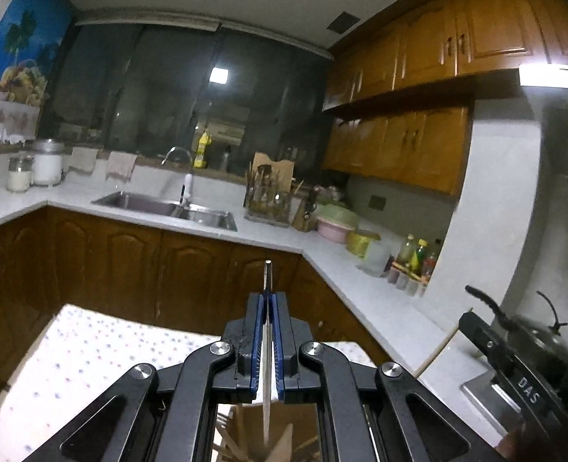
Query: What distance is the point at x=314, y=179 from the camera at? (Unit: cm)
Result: 196.7 centimeters.
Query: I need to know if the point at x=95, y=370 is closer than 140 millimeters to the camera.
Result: No.
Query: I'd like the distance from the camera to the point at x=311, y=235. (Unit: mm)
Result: 1688 millimeters.
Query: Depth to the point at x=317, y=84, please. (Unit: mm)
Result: 1813 millimeters.
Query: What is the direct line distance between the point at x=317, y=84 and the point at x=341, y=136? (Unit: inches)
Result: 21.8 inches.
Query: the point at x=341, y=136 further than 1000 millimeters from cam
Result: Yes.
